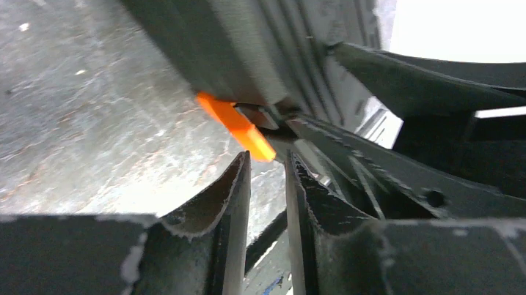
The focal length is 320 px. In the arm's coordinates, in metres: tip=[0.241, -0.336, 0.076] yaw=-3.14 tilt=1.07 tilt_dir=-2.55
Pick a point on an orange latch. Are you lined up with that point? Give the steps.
Orange latch: pixel (246, 134)
Where the gripper would land if it went straight down: (167, 128)
Gap right in the picture ≈ 0.014 m
Gap up in the picture ≈ 0.002 m
Picture right, in the arm's axes = (cos(yaw), sin(yaw)) = (cos(-3.14), sin(-3.14)) = (-1.000, -0.002)
Picture up, in the arm's axes = (-sin(yaw), cos(yaw)) = (0.002, -1.000)
Move = gap right × picture right + gap up × picture up = 0.014 × (-1.000, -0.002) + 0.002 × (0.002, -1.000) = (-0.014, -0.002) m
New position = tip + move = (0.241, -0.336) + (-0.014, -0.002) = (0.227, -0.338) m
Distance to move = √((-0.014)² + (-0.002)²) = 0.014 m
Lined up (within 0.02 m)? 0.014 < 0.02, so yes
